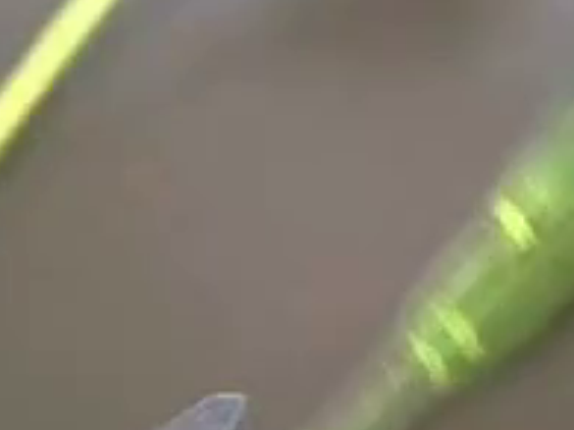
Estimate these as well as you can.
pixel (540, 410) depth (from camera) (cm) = 18.2
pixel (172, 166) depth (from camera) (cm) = 22.7
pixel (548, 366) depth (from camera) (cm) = 18.4
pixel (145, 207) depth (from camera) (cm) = 22.6
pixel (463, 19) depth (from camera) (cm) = 21.5
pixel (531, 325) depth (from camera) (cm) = 18.6
